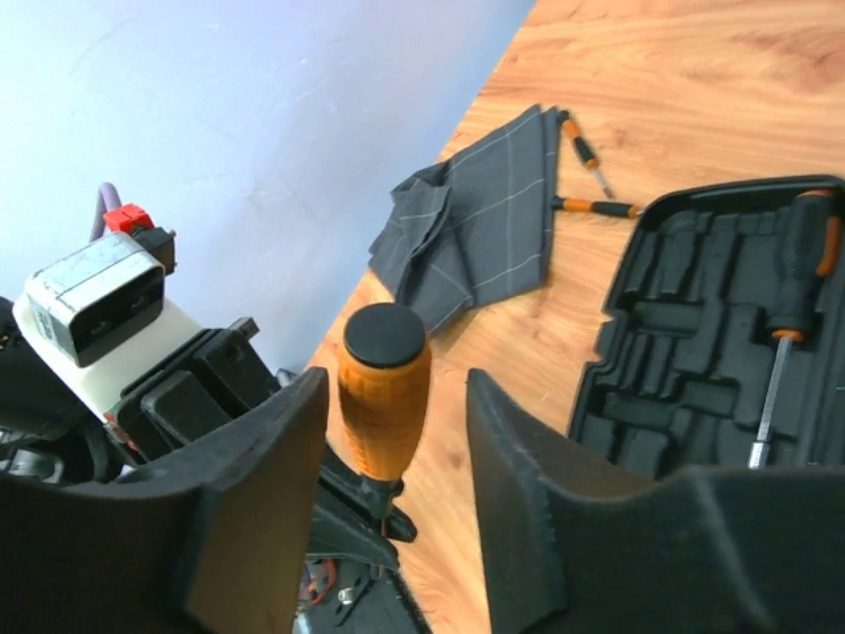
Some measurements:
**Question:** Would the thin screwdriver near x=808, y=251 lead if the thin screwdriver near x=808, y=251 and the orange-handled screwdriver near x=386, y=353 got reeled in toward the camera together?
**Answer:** no

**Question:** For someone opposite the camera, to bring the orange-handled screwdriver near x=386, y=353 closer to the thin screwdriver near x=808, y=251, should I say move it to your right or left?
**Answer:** left

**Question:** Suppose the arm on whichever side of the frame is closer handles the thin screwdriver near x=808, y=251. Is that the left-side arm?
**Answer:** no

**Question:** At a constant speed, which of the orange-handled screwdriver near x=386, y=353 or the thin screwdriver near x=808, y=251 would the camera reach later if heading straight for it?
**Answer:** the thin screwdriver

